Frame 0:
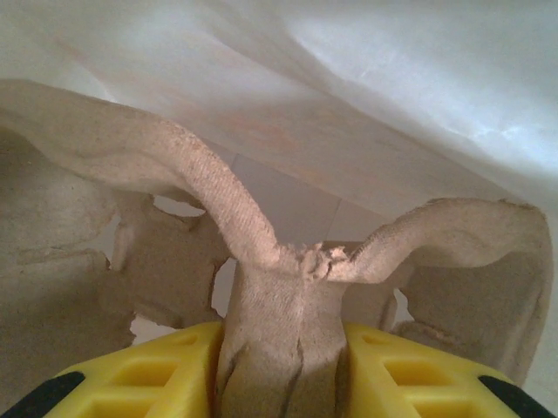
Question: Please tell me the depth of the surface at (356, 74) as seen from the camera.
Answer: ~212mm

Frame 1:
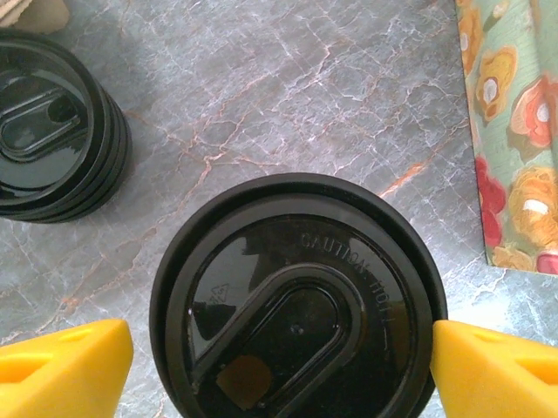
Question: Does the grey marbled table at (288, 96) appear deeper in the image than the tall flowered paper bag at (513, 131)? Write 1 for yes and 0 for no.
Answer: 1

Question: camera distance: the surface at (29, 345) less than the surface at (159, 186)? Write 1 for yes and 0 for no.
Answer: 1

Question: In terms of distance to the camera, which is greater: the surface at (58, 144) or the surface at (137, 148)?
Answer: the surface at (137, 148)

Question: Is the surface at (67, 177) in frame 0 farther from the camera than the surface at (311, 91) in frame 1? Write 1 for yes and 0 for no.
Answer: 0

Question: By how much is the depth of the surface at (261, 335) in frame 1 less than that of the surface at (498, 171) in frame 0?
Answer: 125mm

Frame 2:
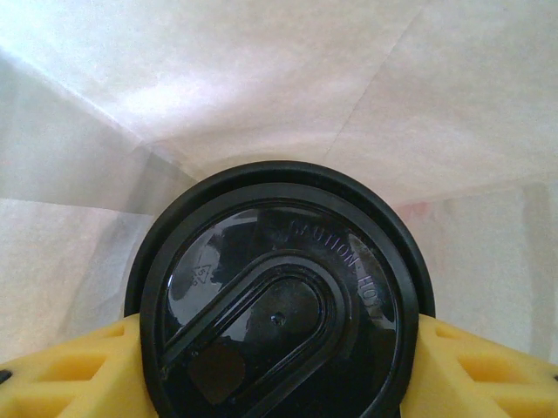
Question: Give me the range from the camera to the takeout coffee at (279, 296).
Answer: ~86mm

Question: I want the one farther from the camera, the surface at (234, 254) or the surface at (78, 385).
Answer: the surface at (234, 254)

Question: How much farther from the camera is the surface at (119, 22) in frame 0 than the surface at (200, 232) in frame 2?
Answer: 106mm

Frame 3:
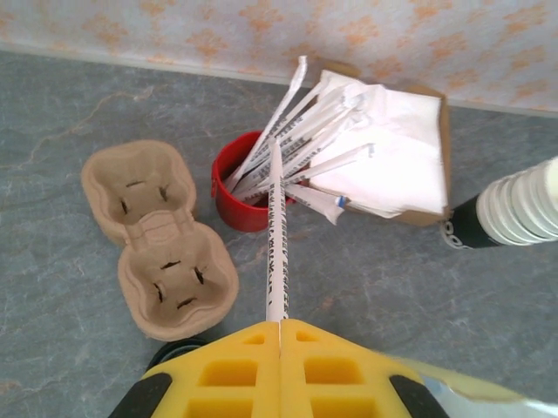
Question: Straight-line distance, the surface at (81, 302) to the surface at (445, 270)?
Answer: ~503mm

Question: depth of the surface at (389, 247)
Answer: ~509mm

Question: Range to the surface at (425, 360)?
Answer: ~471mm

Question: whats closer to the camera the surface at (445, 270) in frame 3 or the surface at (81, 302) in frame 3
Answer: the surface at (81, 302) in frame 3

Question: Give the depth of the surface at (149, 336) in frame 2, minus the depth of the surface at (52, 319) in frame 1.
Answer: -129mm

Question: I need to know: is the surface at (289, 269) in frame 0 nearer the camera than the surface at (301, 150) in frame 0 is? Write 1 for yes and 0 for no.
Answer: 1

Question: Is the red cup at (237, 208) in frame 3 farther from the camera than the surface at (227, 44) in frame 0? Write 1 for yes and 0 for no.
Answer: 1

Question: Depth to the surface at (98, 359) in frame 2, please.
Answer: ~70mm

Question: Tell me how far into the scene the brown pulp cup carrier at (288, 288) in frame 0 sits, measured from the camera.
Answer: ~75mm

